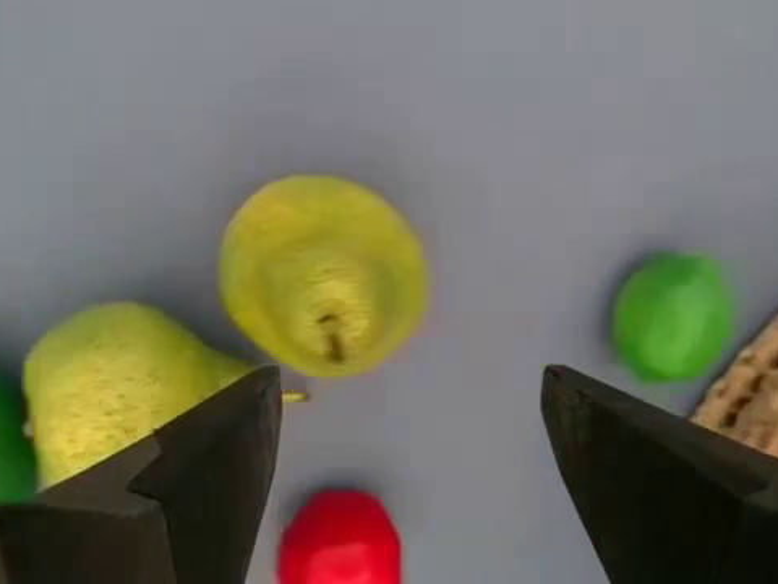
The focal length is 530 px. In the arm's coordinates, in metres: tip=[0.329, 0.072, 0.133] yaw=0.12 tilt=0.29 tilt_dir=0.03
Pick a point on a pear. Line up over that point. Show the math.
Pear: pixel (323, 276)
Where the gripper would land: (354, 309)
Offset right in the picture ~ -0.007 m
Offset up in the picture ~ 0.010 m
Picture right, in the arm's axes = (cos(yaw), sin(yaw)) = (cos(0.12), sin(0.12)) = (0.993, 0.120)
Picture up, in the arm's axes = (-sin(yaw), cos(yaw)) = (-0.120, 0.993)
Move = offset right * picture right + offset up * picture up = -0.007 * (0.993, 0.120) + 0.010 * (-0.120, 0.993) = (-0.008, 0.009) m
Goal = tip + move = (0.329, 0.072) + (-0.008, 0.009) = (0.321, 0.081) m
Length of the move = sqrt((-0.008)**2 + 0.009**2) = 0.012 m
Lined up already (within 0.02 m)? 0.012 < 0.02, so yes
